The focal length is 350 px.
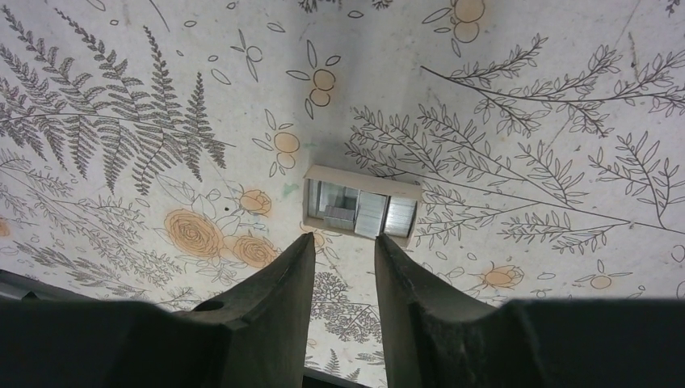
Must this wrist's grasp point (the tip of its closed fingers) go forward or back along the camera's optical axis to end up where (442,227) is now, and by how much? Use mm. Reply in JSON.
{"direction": "forward", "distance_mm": 28}

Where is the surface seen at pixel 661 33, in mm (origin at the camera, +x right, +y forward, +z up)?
(105, 116, 55)

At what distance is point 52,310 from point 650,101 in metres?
0.175

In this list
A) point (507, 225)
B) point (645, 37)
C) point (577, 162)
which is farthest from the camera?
point (507, 225)

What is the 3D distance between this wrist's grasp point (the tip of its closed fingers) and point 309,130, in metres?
0.054

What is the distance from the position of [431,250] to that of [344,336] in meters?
0.105

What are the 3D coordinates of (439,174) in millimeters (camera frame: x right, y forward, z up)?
(43, 161, 11)

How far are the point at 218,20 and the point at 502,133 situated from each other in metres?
0.127

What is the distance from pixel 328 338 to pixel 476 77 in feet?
0.658

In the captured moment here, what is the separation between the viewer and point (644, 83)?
124mm

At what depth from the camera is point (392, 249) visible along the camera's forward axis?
0.120 m

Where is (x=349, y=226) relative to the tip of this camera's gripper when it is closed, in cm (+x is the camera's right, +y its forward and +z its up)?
(0.3, 2.3, 0.4)

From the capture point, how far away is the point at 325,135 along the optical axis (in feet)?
0.532

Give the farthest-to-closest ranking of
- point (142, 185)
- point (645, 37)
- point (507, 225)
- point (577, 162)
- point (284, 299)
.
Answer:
1. point (142, 185)
2. point (507, 225)
3. point (577, 162)
4. point (645, 37)
5. point (284, 299)

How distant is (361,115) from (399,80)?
22mm

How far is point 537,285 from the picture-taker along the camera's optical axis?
186 mm

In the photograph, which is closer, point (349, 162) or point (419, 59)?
point (419, 59)

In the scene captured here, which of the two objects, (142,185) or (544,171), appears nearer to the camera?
(544,171)

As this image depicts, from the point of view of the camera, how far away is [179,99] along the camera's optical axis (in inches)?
6.60

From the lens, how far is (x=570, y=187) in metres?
0.152

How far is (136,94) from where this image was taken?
171 millimetres

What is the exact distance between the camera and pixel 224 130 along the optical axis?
17.2 cm

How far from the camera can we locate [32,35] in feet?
0.540

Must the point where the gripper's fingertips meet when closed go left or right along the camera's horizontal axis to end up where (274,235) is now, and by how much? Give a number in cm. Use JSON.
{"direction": "left", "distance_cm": 4.1}

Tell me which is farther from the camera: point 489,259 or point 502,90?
point 489,259

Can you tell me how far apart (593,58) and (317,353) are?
249 mm

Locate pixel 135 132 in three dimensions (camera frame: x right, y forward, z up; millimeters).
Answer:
(-112, 184, 35)
